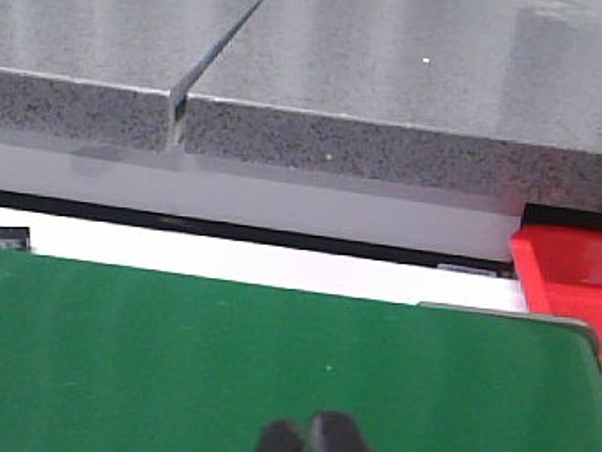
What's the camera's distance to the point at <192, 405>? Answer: 0.30 metres
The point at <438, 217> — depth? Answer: 0.55 metres
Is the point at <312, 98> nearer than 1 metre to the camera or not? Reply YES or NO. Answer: YES
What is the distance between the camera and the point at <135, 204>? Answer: 0.58 metres
